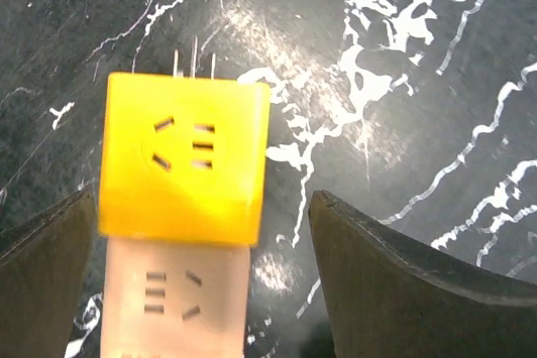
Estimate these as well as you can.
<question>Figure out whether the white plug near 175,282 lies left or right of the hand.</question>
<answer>left</answer>
